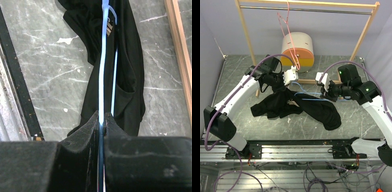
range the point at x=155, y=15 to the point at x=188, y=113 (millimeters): 298
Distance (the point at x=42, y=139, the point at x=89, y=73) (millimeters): 212
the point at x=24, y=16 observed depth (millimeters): 398
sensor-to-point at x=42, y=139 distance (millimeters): 427
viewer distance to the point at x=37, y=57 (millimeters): 404
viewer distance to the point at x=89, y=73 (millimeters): 415
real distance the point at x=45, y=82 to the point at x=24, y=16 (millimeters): 167
